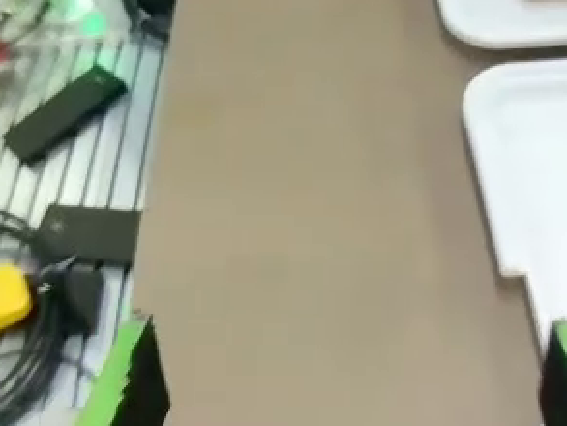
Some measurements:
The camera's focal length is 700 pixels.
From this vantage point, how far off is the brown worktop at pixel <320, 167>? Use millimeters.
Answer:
507
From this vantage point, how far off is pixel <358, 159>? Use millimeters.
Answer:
507
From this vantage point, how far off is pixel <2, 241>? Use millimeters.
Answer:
681
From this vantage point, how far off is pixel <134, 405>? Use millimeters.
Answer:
119
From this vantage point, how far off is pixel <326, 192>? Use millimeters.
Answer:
493
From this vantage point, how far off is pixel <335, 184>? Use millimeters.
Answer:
497
